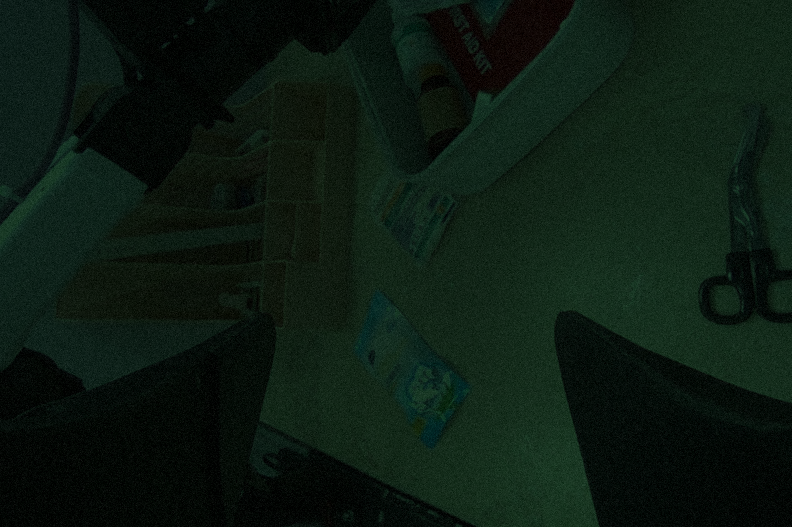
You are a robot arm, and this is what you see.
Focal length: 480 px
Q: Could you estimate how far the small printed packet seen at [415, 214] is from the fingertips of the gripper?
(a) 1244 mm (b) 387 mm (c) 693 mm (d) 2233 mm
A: b
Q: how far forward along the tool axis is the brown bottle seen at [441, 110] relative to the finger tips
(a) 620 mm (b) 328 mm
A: b
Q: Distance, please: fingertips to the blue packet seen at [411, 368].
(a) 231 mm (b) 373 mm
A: b
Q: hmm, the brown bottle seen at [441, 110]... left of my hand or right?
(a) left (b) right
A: b
